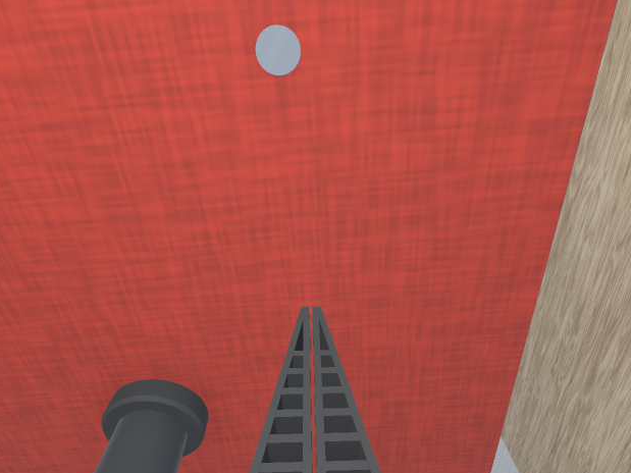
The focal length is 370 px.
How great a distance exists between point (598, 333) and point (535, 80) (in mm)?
641

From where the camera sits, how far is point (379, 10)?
203 mm

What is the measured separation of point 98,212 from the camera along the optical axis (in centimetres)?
24.9

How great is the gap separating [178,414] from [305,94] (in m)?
0.280

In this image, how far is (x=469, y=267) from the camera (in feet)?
0.925

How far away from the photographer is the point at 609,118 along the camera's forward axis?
0.612m

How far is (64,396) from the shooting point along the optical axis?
1.075 feet

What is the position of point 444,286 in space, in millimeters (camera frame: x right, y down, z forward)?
(101, 40, 289)

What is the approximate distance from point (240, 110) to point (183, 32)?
0.161ft

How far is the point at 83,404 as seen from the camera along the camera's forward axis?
0.333 metres

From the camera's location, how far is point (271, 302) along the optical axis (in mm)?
289

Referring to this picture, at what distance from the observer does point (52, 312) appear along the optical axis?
0.286 m

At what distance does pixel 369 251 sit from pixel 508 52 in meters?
0.148

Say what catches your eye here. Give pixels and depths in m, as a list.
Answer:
- coin (277, 50): 0.208 m

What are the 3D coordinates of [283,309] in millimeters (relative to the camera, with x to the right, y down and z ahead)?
(-25, 58, 293)
